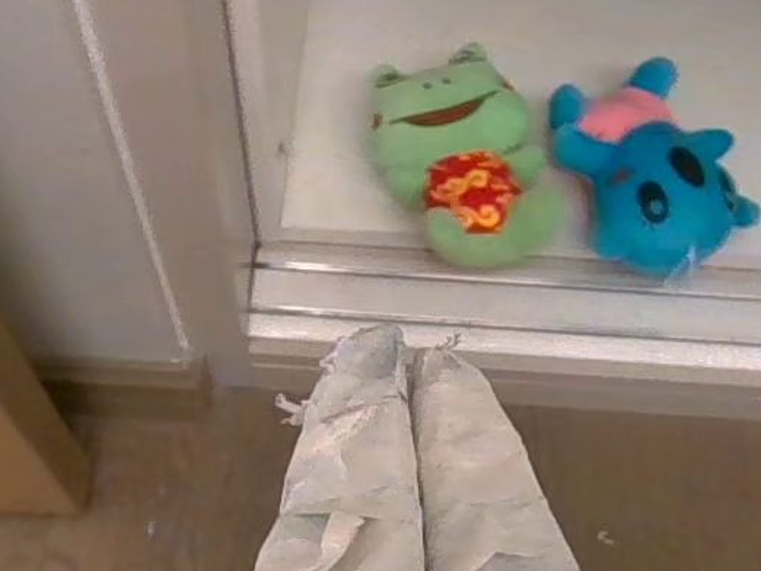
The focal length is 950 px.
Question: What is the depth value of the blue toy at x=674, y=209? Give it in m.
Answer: I'd estimate 0.679 m.

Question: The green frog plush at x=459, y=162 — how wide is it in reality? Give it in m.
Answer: It's about 0.115 m across.

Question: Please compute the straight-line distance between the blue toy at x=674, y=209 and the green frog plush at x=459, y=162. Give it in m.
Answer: Straight line: 0.159 m.

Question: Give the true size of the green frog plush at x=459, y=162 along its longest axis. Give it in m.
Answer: It measures roughly 0.166 m.

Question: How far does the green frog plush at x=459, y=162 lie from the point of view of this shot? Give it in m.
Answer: It's 0.717 m away.

